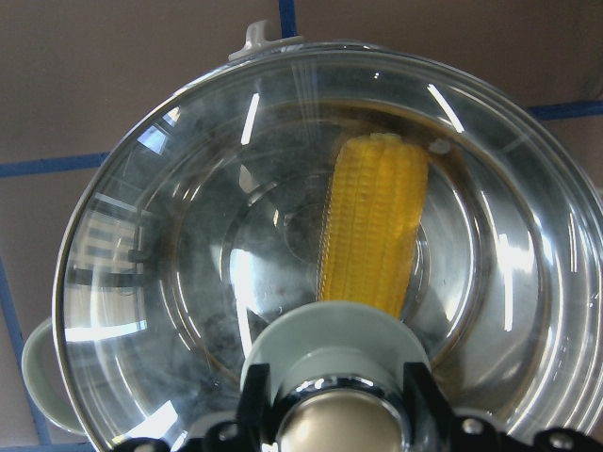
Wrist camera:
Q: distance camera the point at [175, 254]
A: Around 25.2 cm.
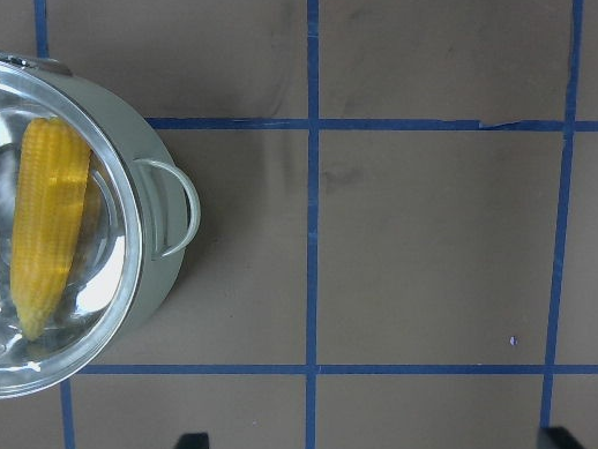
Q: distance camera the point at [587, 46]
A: Around 46.6 cm.
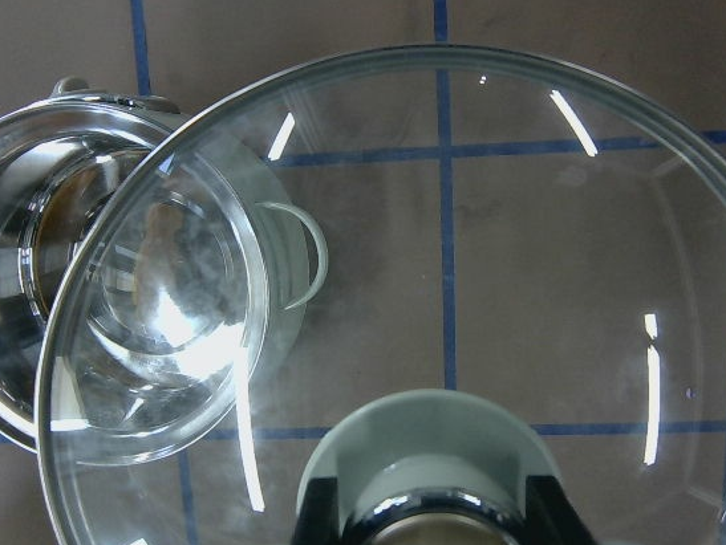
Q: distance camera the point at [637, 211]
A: Around 45.8 cm.
